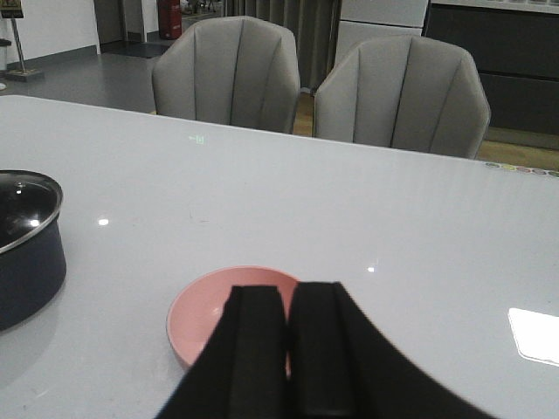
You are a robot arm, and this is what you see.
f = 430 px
Input: the depth at the spot at (254,50)?
Output: 1377 millimetres.
Input: Tell me how far it is between the spot at (468,265) and the spot at (310,394).
Output: About 531 millimetres, straight-line.
Input: Need the closer of the spot at (211,106) and the spot at (394,379) to the camera.
Output: The spot at (394,379), I think.
Input: What is the Euclidean distance between the spot at (394,379) and the spot at (254,50)?
Output: Roughly 1403 millimetres.
